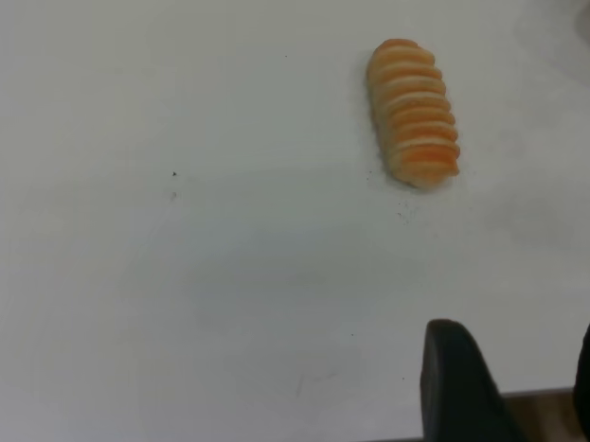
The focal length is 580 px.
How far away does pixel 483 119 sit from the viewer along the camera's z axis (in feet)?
1.741

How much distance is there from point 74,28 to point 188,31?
4.35 inches

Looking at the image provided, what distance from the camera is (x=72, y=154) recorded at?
507 mm

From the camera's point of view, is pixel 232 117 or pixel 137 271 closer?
pixel 137 271

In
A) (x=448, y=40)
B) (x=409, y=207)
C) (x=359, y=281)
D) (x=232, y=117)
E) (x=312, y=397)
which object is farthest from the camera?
(x=448, y=40)

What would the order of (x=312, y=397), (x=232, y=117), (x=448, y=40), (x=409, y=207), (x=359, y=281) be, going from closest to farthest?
(x=312, y=397) < (x=359, y=281) < (x=409, y=207) < (x=232, y=117) < (x=448, y=40)

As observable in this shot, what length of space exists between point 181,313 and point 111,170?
0.477ft

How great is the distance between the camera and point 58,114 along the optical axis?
527 millimetres

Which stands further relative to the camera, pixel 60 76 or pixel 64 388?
pixel 60 76

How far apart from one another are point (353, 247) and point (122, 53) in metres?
0.293

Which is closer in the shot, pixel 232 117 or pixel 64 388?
pixel 64 388

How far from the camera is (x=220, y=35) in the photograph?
0.573 m

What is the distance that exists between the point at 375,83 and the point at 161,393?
1.029 ft

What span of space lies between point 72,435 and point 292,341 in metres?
0.165

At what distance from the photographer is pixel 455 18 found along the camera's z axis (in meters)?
0.587

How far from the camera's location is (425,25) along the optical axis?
58.3 cm

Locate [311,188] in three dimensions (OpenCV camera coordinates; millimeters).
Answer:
(14, -28, 494)

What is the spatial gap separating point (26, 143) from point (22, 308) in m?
0.152

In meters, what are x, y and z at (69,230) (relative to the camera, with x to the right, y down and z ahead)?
(-0.182, 0.008, 0.474)

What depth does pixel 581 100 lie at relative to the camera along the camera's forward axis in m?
0.541

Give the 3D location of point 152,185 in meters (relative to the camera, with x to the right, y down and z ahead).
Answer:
(-0.120, -0.030, 0.494)

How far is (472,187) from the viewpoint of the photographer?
49.7cm

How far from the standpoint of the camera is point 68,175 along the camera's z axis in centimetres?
49.8
